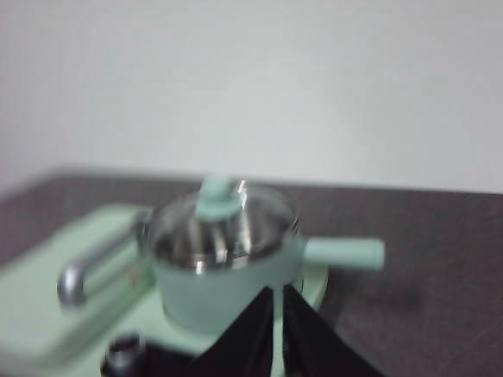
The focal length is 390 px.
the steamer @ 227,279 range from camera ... 338 mm
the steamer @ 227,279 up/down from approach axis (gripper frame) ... 110 mm down
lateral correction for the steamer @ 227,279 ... 43 mm left
